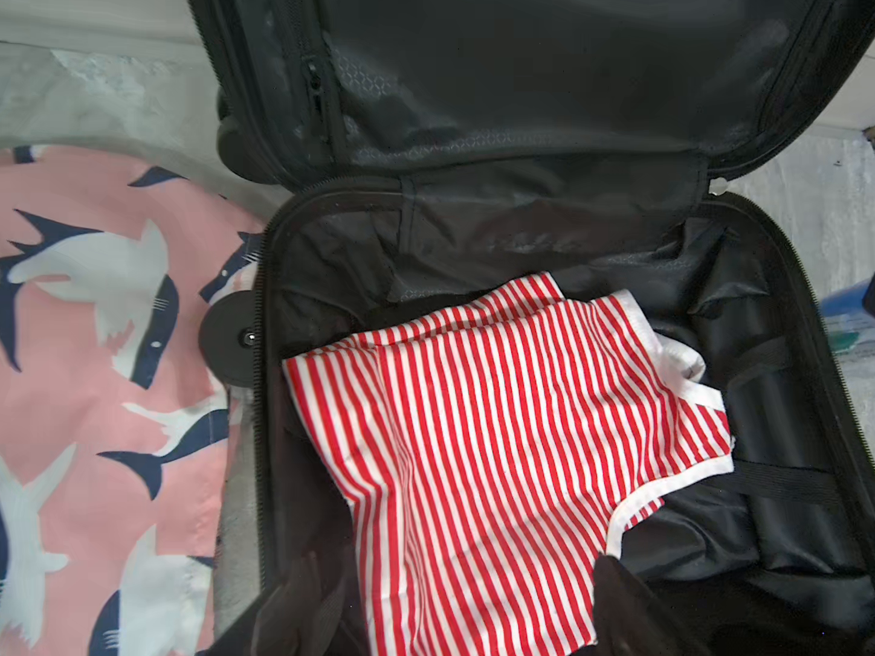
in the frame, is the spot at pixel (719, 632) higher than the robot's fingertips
no
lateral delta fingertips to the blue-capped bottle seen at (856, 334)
right: 30.6 cm
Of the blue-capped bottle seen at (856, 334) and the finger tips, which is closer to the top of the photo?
the blue-capped bottle seen at (856, 334)
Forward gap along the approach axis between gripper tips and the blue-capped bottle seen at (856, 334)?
about 21.3 cm
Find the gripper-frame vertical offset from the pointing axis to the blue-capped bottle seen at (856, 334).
down: 4.4 cm
